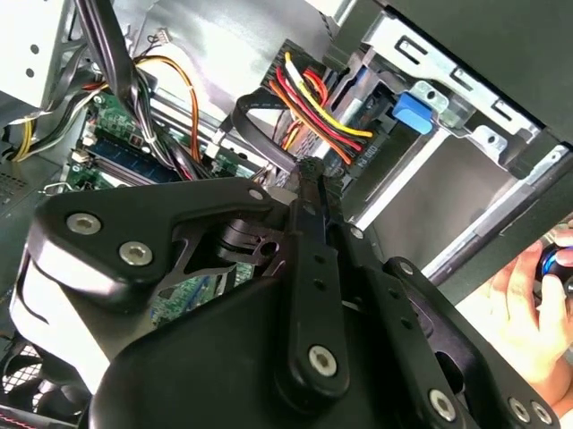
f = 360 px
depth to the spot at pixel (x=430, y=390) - 7 centimeters
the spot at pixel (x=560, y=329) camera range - 34 centimeters
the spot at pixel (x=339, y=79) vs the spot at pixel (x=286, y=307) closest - The spot at pixel (x=286, y=307)
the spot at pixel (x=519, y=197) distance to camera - 16 centimeters
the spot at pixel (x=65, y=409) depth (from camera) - 31 centimeters
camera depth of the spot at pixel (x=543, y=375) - 43 centimeters
